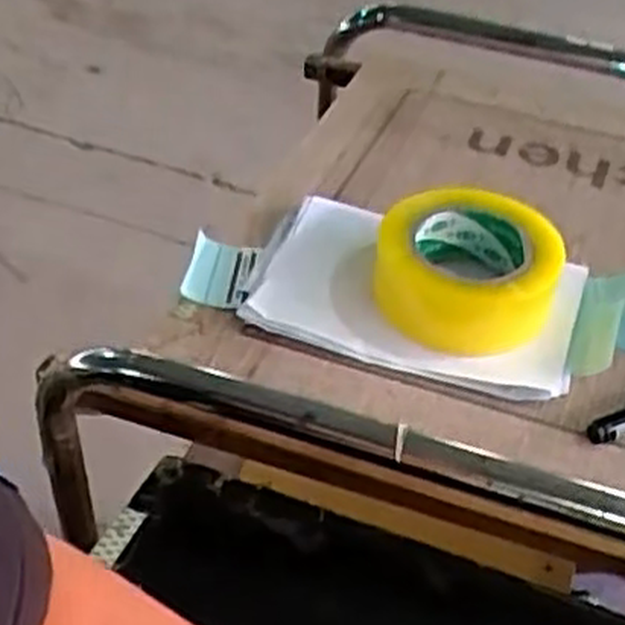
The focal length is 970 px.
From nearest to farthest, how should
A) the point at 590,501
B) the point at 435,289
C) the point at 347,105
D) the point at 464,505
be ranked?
the point at 590,501 < the point at 464,505 < the point at 435,289 < the point at 347,105

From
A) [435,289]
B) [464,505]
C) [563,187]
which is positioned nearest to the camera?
[464,505]

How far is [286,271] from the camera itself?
69.2 centimetres

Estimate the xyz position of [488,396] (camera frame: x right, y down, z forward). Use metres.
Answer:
(0.113, 0.054, 0.613)

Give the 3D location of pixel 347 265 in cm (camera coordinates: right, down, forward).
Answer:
(2.5, -3.3, 69.3)

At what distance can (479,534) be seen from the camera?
57.8cm

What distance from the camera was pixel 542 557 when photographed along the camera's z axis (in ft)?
1.898

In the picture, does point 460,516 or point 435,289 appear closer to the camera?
point 460,516

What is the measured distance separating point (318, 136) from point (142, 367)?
342mm

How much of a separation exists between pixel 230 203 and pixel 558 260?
1.559 m

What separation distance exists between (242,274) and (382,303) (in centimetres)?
10.5

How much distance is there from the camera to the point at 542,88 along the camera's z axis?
0.933m

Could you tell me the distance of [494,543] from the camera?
57.9 centimetres

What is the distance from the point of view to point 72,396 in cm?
59.6

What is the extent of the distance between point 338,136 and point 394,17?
227 mm

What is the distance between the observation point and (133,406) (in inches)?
23.71

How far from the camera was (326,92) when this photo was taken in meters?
1.048

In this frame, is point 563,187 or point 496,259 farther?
point 563,187

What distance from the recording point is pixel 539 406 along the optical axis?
60.5 cm

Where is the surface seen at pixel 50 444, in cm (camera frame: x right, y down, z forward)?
(-16.9, 8.6, 62.8)

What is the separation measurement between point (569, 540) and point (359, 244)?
26.6cm

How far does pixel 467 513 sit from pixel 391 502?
0.153 ft

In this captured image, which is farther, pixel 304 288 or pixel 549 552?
pixel 304 288
